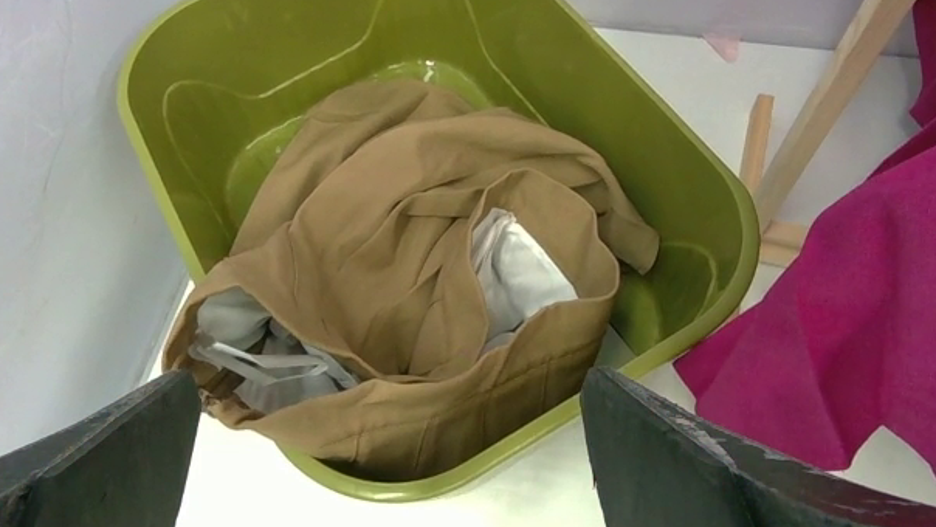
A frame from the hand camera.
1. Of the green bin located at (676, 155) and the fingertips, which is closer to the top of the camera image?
The green bin located at (676, 155).
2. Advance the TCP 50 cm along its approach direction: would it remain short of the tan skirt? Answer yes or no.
No.
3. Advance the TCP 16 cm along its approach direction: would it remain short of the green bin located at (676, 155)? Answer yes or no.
Yes.
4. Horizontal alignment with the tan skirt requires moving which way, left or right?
right
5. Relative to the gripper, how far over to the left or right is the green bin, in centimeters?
right: 16.2
